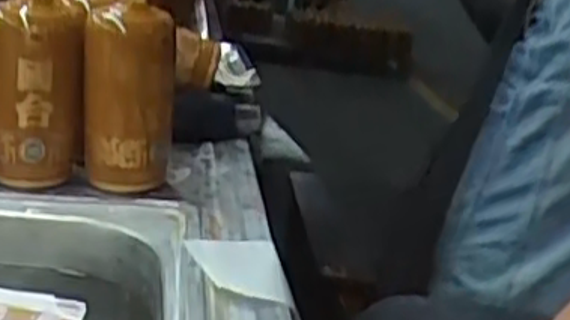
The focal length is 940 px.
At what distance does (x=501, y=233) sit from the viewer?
145.3 centimetres

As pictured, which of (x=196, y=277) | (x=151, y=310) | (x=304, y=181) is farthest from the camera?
(x=304, y=181)

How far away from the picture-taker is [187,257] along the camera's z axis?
2.350ft

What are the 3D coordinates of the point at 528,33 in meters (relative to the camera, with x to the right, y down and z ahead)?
(0.338, -0.176, 1.326)

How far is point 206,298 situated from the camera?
2.150 ft

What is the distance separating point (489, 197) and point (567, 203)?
0.12 meters

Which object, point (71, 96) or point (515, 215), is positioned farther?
point (515, 215)

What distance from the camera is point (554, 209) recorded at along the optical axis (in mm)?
1415

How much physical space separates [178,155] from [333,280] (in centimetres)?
79.5

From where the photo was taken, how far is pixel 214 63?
1264 mm

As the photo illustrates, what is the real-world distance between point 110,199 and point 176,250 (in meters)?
0.14

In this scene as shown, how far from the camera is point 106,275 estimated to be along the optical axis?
2.536 ft

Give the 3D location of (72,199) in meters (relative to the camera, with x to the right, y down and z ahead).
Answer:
(-0.186, 0.034, 0.814)

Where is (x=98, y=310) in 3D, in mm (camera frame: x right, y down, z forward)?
(-153, 123, 759)

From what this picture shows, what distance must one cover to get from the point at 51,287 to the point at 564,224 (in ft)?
2.89

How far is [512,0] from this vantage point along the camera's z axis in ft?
4.95

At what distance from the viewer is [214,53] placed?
1264 mm

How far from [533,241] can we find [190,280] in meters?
0.88

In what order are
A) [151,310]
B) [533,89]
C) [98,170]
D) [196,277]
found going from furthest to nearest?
[533,89] → [98,170] → [151,310] → [196,277]

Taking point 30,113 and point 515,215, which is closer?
point 30,113

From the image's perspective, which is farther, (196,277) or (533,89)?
(533,89)

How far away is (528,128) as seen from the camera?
1.44 metres

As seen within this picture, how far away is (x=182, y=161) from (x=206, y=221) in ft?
0.57
